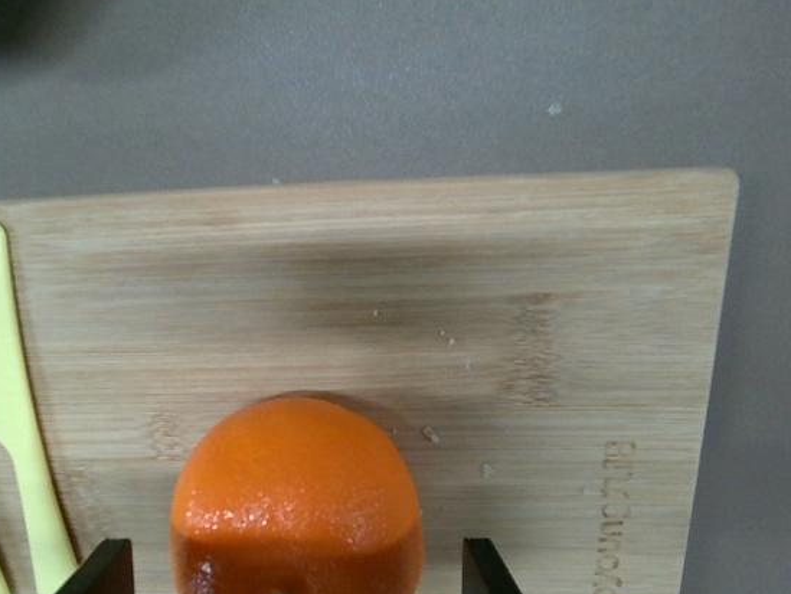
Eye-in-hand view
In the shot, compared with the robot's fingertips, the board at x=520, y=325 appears higher.
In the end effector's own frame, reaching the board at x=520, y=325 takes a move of 2.7 inches to the right, 2.6 inches up and 0.6 inches forward.
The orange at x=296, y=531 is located 1.0 inches from the end effector's fingertips.
